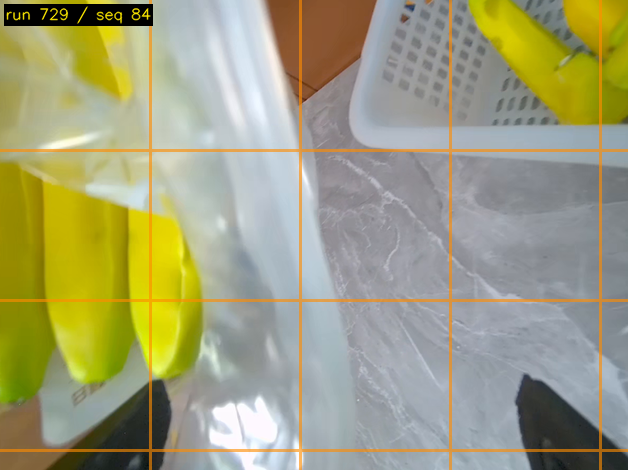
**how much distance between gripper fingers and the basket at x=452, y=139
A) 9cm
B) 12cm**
B

